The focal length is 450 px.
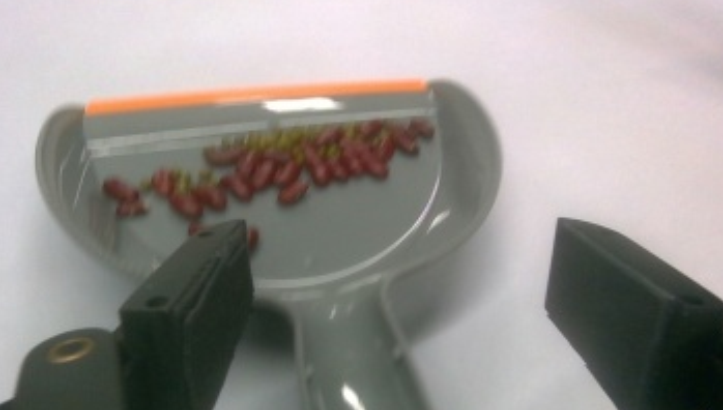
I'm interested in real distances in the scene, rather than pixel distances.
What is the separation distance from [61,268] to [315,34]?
20.2 centimetres

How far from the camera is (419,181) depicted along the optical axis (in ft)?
0.66

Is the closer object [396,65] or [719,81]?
[396,65]

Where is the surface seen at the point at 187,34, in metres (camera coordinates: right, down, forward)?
(-0.105, -0.103, 0.274)

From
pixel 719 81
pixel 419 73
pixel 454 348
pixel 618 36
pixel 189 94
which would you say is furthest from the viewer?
pixel 618 36

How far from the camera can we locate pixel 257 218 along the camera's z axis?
0.18 meters

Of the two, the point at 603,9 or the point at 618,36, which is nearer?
the point at 618,36

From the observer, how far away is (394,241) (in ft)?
0.58

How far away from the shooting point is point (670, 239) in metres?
0.19

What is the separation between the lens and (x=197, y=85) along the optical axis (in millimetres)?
238

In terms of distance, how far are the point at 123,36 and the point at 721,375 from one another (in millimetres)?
305

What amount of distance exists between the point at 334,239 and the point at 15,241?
0.12 m

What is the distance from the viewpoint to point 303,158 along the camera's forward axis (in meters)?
0.20

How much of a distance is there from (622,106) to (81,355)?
0.29m

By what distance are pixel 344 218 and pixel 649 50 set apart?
27.3cm

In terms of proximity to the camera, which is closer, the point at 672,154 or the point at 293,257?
the point at 293,257

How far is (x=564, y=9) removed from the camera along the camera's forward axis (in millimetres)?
351

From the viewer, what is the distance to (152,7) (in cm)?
29.3

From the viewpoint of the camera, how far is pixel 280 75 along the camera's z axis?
0.25 metres

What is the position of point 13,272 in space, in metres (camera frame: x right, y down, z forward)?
(-0.121, 0.023, 0.153)

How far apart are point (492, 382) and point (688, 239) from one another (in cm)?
12.1

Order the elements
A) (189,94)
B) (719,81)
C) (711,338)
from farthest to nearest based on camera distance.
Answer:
(719,81), (189,94), (711,338)

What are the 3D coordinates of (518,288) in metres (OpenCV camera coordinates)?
(0.059, 0.032, 0.169)
